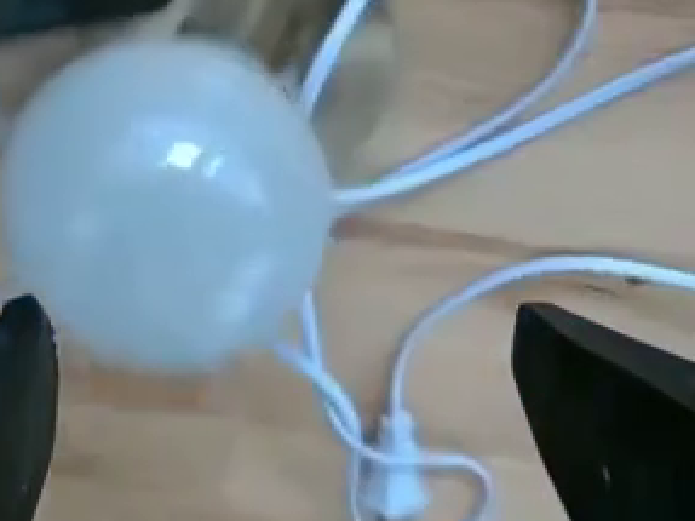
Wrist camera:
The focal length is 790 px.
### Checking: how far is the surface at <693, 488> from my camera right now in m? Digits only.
0.079

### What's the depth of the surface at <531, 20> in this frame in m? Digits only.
0.257

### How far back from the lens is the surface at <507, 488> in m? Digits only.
0.352

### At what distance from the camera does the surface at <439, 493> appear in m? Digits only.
0.354

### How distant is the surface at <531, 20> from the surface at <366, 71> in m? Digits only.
0.054

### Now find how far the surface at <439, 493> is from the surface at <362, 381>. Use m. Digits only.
0.067

